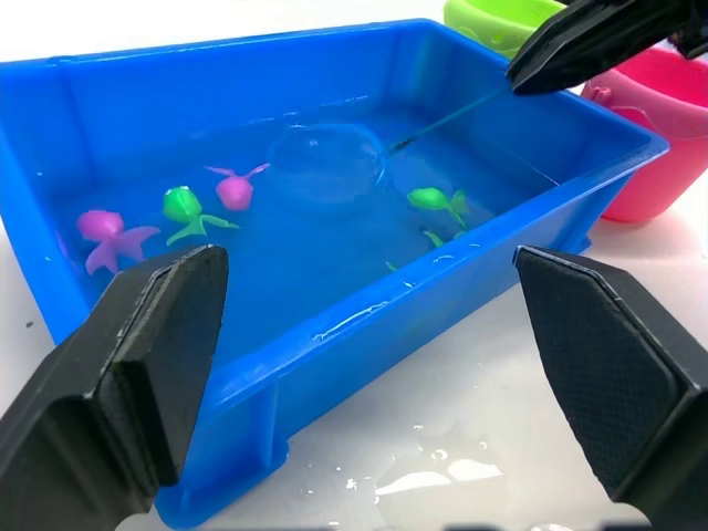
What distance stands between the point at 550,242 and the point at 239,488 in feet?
0.637

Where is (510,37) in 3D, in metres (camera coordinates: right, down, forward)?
(0.111, -0.157, 0.301)

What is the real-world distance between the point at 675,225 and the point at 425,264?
301 millimetres

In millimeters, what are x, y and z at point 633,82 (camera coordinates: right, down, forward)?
(168, -106, 254)

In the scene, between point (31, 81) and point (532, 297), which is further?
point (31, 81)

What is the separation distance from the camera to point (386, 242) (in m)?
0.245

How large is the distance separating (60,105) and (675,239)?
40.9 centimetres

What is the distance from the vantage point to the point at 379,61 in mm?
314

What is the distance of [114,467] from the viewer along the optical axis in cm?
6.0

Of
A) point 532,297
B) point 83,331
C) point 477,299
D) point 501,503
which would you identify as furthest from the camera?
point 477,299

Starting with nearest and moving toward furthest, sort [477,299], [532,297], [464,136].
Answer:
1. [532,297]
2. [477,299]
3. [464,136]

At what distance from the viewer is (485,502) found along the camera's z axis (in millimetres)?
178

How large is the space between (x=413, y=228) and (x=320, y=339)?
5.89 inches

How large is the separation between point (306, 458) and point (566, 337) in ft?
0.436

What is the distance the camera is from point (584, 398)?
0.075 m

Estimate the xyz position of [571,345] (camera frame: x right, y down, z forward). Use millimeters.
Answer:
(40, 15, 79)

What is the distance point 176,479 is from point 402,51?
12.65 inches

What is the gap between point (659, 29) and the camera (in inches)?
7.78

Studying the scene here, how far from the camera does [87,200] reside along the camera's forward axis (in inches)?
9.31

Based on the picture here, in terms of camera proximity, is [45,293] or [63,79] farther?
[63,79]

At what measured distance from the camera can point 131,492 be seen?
0.064m

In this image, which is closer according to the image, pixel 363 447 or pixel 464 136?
pixel 363 447

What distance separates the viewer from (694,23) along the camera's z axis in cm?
19.5
